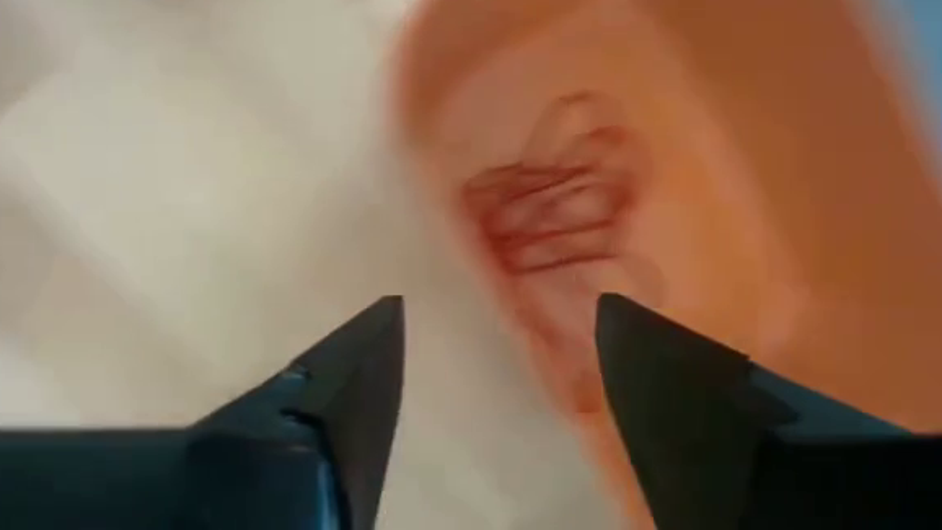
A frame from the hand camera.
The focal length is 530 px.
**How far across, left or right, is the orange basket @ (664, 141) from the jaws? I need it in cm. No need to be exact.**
9 centimeters to the right

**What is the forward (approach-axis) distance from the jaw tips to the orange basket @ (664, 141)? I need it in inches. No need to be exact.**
6 inches

